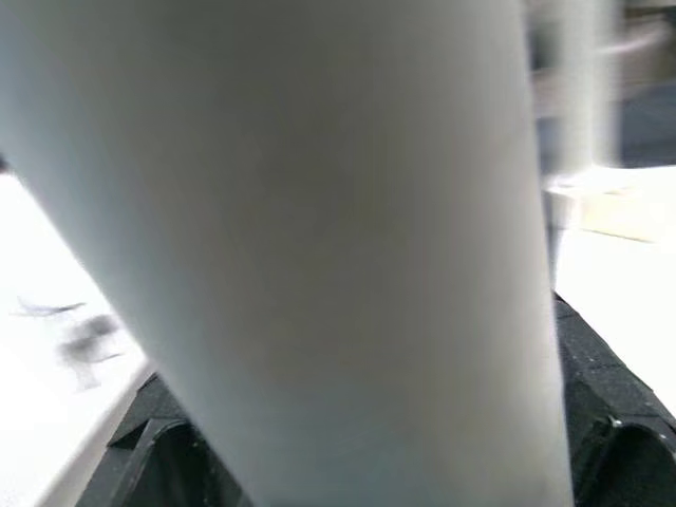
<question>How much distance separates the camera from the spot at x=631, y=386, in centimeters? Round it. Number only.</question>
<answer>6</answer>
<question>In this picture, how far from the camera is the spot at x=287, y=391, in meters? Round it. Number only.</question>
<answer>0.05</answer>
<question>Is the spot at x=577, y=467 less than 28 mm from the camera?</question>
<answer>nope</answer>
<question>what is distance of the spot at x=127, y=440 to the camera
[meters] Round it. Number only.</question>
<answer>0.06</answer>
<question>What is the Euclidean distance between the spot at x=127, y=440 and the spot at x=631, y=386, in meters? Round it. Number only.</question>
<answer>0.07</answer>
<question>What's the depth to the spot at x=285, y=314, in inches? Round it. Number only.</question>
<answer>2</answer>
